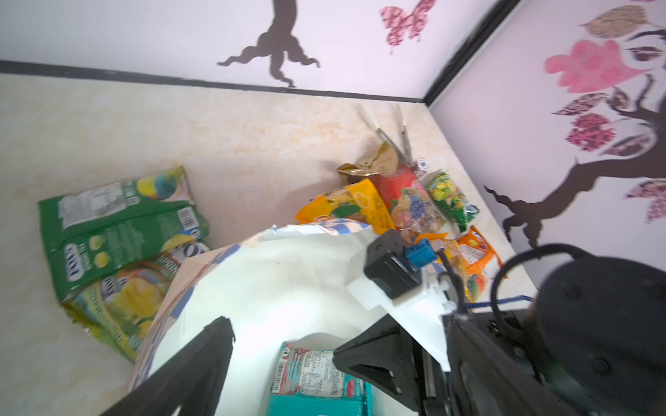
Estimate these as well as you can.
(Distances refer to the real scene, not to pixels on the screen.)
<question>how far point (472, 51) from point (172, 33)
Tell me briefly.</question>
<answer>Straight-line distance, point (472, 51) to point (172, 33): 32.8 inches.</answer>
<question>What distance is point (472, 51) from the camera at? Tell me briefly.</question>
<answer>The camera is separated from point (472, 51) by 29.8 inches.</answer>
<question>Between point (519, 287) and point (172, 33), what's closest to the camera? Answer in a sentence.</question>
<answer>From the camera's viewpoint, the closer of point (519, 287) and point (172, 33) is point (172, 33).</answer>
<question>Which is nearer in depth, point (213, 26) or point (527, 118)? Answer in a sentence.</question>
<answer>Out of point (213, 26) and point (527, 118), closest to the camera is point (213, 26).</answer>
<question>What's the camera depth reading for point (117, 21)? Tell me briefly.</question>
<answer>The z-distance from the camera to point (117, 21) is 15.9 inches.</answer>
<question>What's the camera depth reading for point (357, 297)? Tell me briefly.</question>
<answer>The camera sees point (357, 297) at a depth of 6.2 inches.</answer>
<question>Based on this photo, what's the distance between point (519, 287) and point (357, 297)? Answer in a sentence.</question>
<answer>Measured in 3D, the distance from point (519, 287) to point (357, 297) is 26.6 inches.</answer>
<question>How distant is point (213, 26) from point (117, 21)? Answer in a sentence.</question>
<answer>The vector from point (117, 21) to point (213, 26) has a length of 6.0 inches.</answer>
